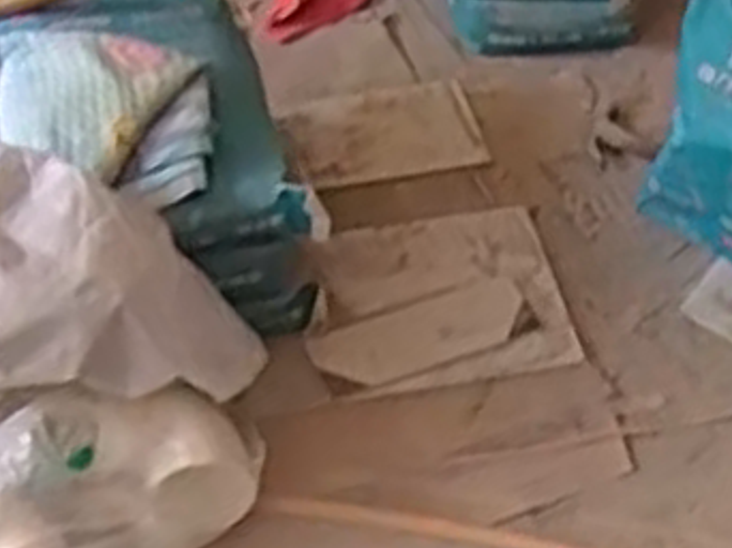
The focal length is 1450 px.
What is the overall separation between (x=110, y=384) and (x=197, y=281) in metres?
0.145

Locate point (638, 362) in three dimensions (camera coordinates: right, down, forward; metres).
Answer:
(0.350, 0.114, 1.834)

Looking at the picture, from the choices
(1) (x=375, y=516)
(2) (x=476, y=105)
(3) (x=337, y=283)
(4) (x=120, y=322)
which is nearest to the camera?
(4) (x=120, y=322)

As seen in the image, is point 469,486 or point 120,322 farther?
point 469,486

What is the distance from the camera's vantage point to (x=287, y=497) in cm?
168.4

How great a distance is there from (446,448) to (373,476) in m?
0.101

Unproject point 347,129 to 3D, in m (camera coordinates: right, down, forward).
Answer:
(-0.025, -0.207, 2.086)

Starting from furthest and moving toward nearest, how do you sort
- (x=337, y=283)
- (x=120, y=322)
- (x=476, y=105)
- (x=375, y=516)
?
(x=476, y=105)
(x=337, y=283)
(x=375, y=516)
(x=120, y=322)

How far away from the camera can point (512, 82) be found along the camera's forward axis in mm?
2172

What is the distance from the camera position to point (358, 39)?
2.205 m

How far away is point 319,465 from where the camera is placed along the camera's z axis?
5.601ft

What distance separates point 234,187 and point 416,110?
0.544m

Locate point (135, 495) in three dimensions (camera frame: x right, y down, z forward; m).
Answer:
(-0.247, 0.239, 1.571)

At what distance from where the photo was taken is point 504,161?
2.061 m

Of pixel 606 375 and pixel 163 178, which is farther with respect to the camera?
pixel 606 375

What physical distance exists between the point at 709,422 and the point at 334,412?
0.469 metres

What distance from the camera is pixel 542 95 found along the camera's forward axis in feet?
7.013

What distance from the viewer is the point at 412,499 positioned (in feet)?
5.558

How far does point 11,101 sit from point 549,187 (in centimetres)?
73.0

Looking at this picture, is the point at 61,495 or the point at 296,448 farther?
the point at 296,448

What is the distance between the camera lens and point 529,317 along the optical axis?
1.870 meters

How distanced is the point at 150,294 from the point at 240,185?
17.5cm

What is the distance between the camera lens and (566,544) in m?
1.662
